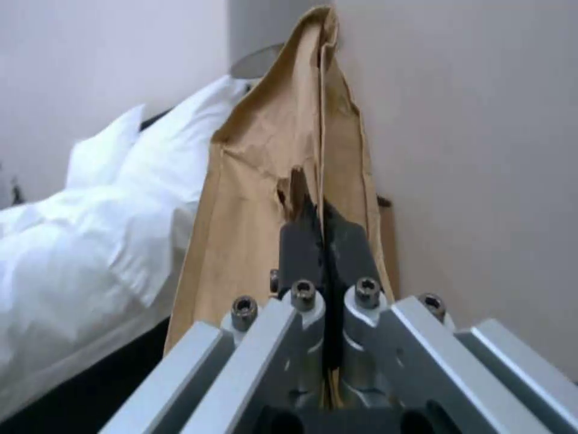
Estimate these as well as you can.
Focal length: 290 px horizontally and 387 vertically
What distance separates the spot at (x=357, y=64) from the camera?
973 millimetres

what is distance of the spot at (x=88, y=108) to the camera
1707 millimetres

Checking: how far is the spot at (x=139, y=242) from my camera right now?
669 millimetres

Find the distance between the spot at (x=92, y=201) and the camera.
730 millimetres

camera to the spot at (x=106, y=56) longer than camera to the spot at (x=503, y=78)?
yes

